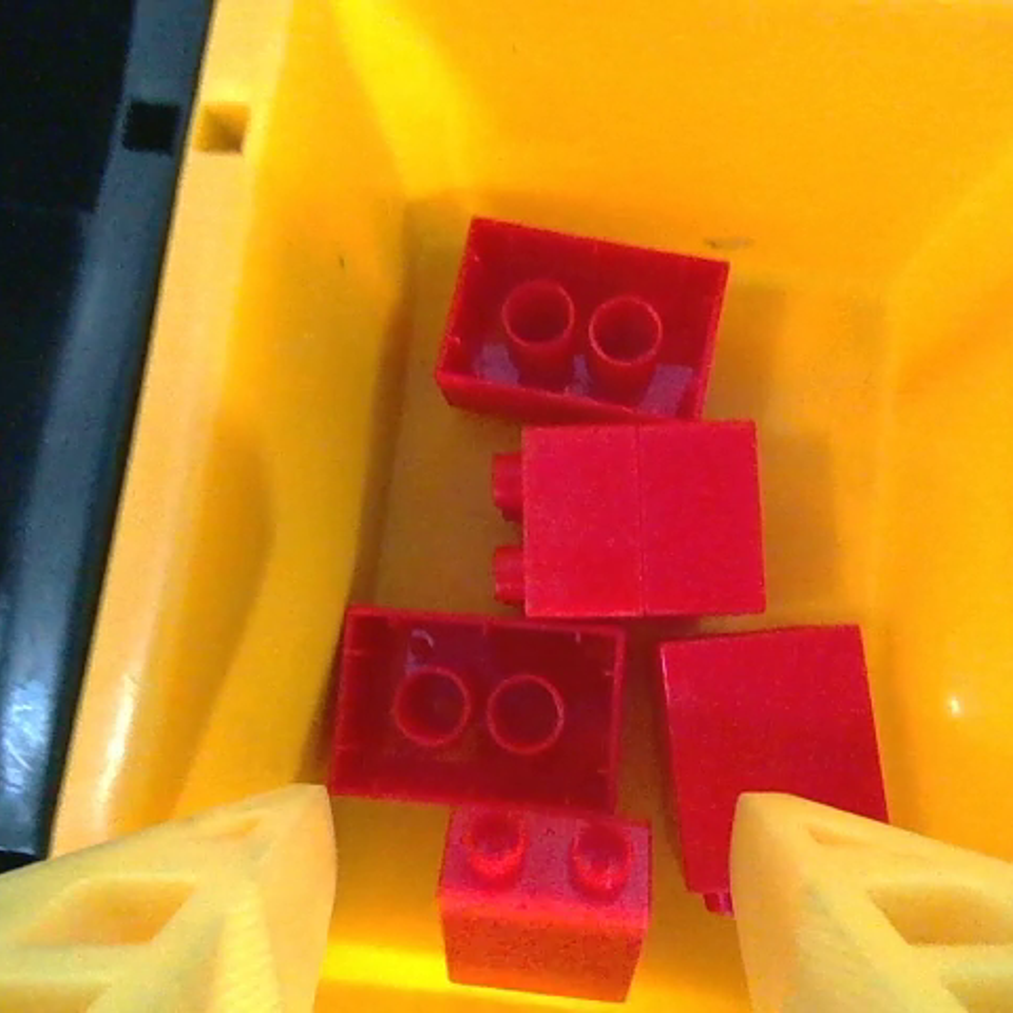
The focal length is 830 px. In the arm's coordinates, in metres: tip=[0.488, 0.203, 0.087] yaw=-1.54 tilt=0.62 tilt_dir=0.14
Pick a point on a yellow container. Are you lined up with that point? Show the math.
Yellow container: at (948, 195)
Going straight down, the gripper lands at: (553, 790)
Gap right in the picture: about 0.064 m
Gap up in the picture: about 0.092 m
Picture right, in the arm's axes = (cos(yaw), sin(yaw)) = (cos(-1.54), sin(-1.54)) = (0.031, -1.000)
Picture up, in the arm's axes = (-sin(yaw), cos(yaw)) = (1.000, 0.031)
Move = gap right * picture right + gap up * picture up = 0.064 * (0.031, -1.000) + 0.092 * (1.000, 0.031) = (0.094, -0.061) m
Target = tip + move = (0.488, 0.203) + (0.094, -0.061) = (0.582, 0.142) m
Distance to move = sqrt(0.094^2 + (-0.061)^2) = 0.112 m
Lined up (within 0.02 m)? 0.112 >= 0.02, so no
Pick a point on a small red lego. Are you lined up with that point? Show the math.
Small red lego: at (461, 708)
Going straight down, the gripper lands at: (553, 790)
Gap right in the picture: about -0.016 m
Gap up in the picture: about 0.011 m
Picture right, in the arm's axes = (cos(yaw), sin(yaw)) = (cos(-1.54), sin(-1.54)) = (0.031, -1.000)
Picture up, in the arm's axes = (-sin(yaw), cos(yaw)) = (1.000, 0.031)
Move = gap right * picture right + gap up * picture up = -0.016 * (0.031, -1.000) + 0.011 * (1.000, 0.031) = (0.011, 0.016) m
Target = tip + move = (0.488, 0.203) + (0.011, 0.016) = (0.499, 0.219) m
Distance to move = sqrt(0.011^2 + 0.016^2) = 0.019 m
Lined up (within 0.02 m)? 0.019 < 0.02, so yes
